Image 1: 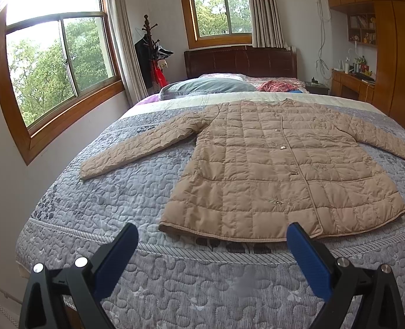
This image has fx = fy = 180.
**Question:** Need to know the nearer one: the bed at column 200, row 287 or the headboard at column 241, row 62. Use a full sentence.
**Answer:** Checking the bed at column 200, row 287 against the headboard at column 241, row 62, the one with less depth is the bed.

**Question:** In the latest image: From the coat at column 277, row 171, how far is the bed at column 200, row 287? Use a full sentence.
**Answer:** Taking depth into account, the coat at column 277, row 171 and the bed at column 200, row 287 are 24.7 centimetres apart.

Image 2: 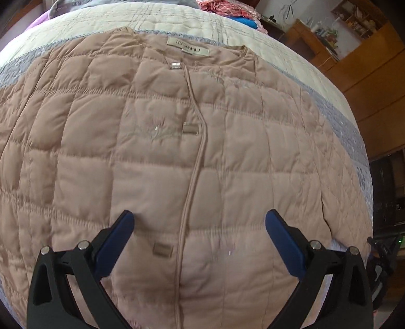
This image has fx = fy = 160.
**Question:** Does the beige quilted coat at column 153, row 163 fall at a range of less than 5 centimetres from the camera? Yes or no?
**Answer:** No.

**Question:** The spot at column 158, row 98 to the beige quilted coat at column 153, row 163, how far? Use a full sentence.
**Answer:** The spot at column 158, row 98 and the beige quilted coat at column 153, row 163 sit about 6.8 centimetres from each other.

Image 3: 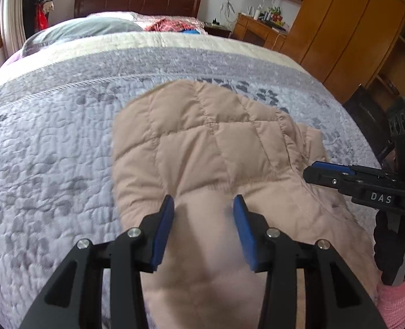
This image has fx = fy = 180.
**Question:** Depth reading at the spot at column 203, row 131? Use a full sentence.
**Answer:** From the lens, the spot at column 203, row 131 is about 14.6 centimetres away.

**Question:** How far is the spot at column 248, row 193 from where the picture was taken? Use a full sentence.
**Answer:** Looking through the camera, the spot at column 248, row 193 is about 13.5 centimetres away.

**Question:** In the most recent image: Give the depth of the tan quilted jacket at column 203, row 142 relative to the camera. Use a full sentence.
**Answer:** The camera's distance to the tan quilted jacket at column 203, row 142 comes out to 14.2 centimetres.

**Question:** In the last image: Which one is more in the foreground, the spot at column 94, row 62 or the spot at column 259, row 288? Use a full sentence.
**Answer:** Looking at the spot at column 94, row 62 and the spot at column 259, row 288, what sits nearer the lens is the spot at column 259, row 288.

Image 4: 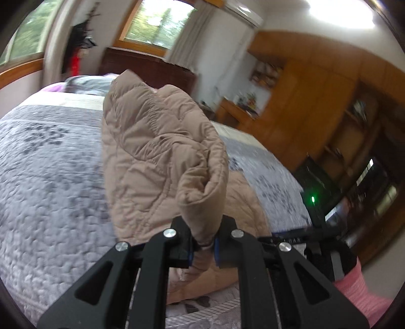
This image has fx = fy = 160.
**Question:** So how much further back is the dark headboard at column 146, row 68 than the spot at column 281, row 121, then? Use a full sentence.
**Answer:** Relative to the spot at column 281, row 121, the dark headboard at column 146, row 68 is further back by 33.9 centimetres.

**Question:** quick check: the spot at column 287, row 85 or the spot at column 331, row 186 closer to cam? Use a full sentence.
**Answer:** Looking at the spot at column 287, row 85 and the spot at column 331, row 186, what sits nearer the lens is the spot at column 331, row 186.

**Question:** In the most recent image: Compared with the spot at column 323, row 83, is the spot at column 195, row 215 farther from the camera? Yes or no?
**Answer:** No.

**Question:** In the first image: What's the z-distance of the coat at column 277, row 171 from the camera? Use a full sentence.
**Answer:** Along the camera's viewing axis, the coat at column 277, row 171 is 32.5 centimetres out.

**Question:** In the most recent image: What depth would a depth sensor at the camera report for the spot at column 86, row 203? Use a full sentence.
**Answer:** The camera's distance to the spot at column 86, row 203 comes out to 21.6 centimetres.

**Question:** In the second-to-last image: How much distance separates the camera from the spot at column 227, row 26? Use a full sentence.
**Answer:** The spot at column 227, row 26 is at a depth of 220.2 centimetres.

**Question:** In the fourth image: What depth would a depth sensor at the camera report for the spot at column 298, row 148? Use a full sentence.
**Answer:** The spot at column 298, row 148 sits 157.6 centimetres from the camera.

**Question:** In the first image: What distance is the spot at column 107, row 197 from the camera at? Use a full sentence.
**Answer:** The distance from the camera to the spot at column 107, row 197 is 36.6 centimetres.

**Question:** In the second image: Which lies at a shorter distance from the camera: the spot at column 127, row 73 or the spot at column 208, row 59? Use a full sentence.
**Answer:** From the camera's viewpoint, the closer of the spot at column 127, row 73 and the spot at column 208, row 59 is the spot at column 127, row 73.

